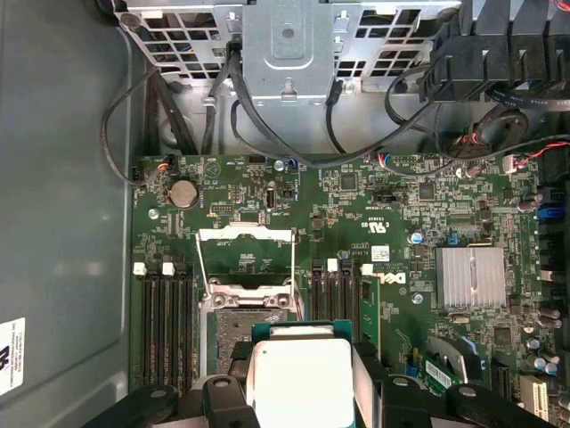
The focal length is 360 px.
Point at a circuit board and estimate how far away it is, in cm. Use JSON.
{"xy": [370, 227], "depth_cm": 26.2}
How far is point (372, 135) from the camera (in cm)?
28.0
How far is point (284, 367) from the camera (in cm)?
14.1
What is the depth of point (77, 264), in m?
0.20
